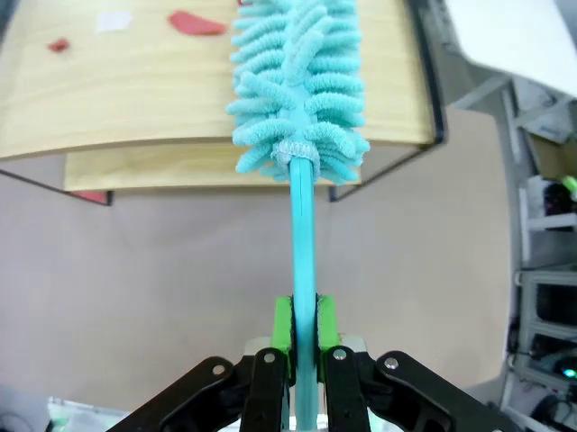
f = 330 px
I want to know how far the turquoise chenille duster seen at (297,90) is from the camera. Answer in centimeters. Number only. 14.6
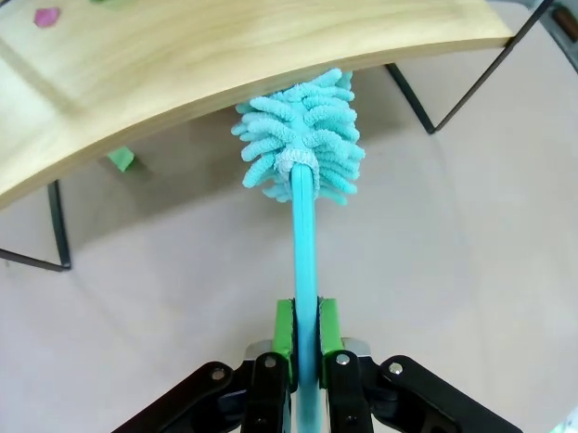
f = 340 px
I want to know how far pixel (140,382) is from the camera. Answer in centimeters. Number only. 25.3
